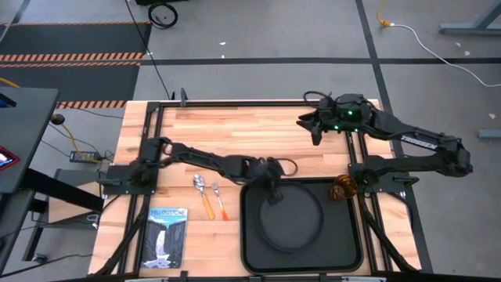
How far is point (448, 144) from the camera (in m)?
0.671
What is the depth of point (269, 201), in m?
0.852
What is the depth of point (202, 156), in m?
0.723
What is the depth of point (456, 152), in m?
0.715
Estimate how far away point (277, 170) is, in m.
0.784
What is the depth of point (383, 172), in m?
0.900
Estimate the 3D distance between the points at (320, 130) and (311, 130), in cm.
2.7
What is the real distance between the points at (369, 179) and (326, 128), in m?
0.315
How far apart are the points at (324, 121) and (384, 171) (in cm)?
32.9
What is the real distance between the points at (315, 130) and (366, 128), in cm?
14.2
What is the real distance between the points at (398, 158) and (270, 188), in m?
0.451
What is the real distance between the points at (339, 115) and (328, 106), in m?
0.054
